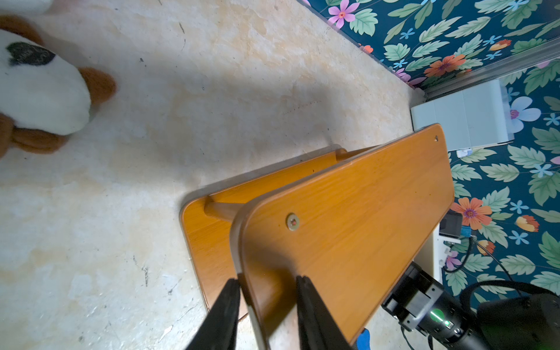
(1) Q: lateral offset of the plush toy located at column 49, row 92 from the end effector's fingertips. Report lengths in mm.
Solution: Looks like 153 mm to the left.
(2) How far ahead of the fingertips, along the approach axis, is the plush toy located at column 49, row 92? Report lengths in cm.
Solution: Looks like 8.2 cm.
